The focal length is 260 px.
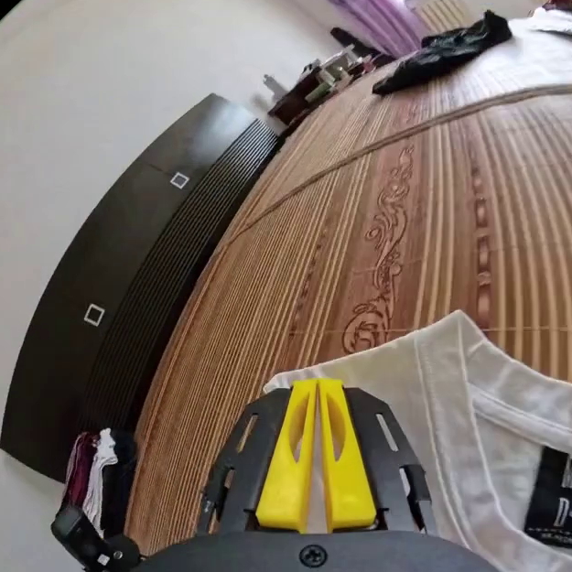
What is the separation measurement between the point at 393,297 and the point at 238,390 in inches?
10.88

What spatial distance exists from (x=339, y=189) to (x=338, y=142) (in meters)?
0.307

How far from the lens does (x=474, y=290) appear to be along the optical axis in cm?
17.4

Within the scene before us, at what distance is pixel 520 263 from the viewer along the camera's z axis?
152 millimetres

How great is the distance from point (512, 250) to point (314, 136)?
3.265ft

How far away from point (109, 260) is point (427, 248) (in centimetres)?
144.1

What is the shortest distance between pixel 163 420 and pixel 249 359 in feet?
1.390

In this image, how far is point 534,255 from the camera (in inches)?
5.65

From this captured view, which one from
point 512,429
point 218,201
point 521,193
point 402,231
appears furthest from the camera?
point 218,201

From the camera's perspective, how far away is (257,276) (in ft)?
1.766

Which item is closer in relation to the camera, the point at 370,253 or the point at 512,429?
the point at 512,429

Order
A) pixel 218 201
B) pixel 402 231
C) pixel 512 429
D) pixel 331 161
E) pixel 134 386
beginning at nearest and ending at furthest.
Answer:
pixel 512 429 → pixel 402 231 → pixel 331 161 → pixel 134 386 → pixel 218 201

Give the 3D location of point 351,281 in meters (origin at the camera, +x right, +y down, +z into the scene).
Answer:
(0.078, -0.007, 0.302)

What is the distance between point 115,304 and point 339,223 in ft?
4.045

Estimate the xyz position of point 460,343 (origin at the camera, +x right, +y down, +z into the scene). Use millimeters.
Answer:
(119, 34, 146)

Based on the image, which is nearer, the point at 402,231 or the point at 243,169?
the point at 402,231

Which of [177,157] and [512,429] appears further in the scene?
[177,157]

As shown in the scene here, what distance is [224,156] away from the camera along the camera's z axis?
1652mm

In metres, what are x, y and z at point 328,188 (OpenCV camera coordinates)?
(0.081, -0.202, 0.510)

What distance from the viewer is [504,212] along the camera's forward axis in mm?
183

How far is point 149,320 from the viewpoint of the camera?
48.52 inches

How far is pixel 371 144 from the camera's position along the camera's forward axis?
0.484 meters

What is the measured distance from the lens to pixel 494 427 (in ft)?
0.347
